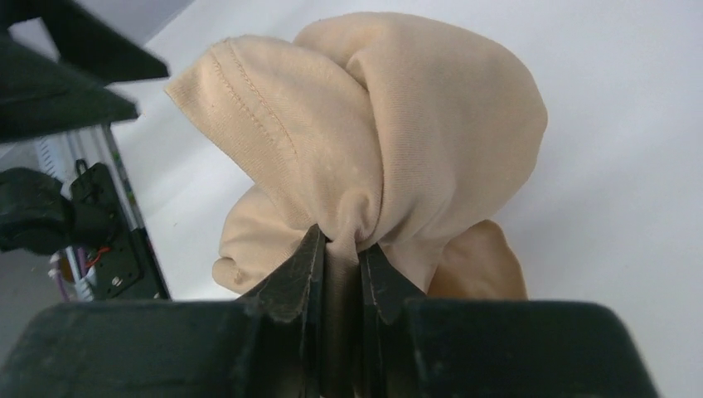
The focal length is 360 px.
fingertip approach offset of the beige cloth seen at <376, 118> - 0.014 m
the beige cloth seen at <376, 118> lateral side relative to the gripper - Right
